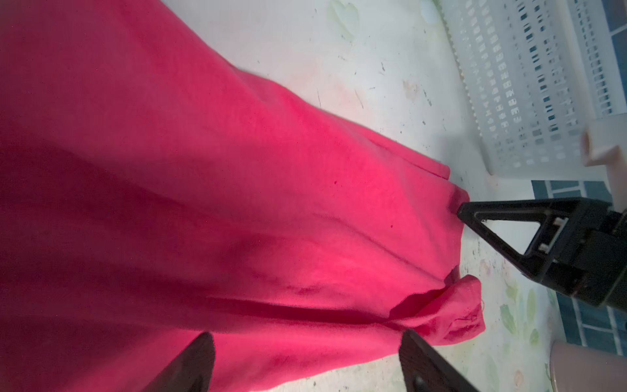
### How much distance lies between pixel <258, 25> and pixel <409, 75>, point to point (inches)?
7.4 in

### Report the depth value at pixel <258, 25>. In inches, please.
6.7 in

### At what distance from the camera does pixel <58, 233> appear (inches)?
3.9 in

